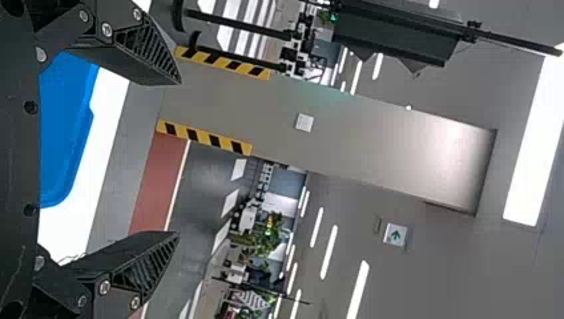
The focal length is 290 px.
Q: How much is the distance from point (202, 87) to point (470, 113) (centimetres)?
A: The distance from point (202, 87) to point (470, 113) is 238.8 cm.
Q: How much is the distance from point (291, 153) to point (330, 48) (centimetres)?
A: The distance from point (291, 153) to point (330, 48) is 651.8 cm.
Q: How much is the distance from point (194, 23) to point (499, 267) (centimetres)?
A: The distance from point (194, 23) to point (499, 267) is 292.0 cm.
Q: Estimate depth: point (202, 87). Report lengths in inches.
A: The camera is separated from point (202, 87) by 88.1 in.
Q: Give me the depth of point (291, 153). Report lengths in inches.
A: Measured from the camera, point (291, 153) is 88.5 in away.
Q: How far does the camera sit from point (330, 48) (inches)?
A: Point (330, 48) sits 311.3 in from the camera.
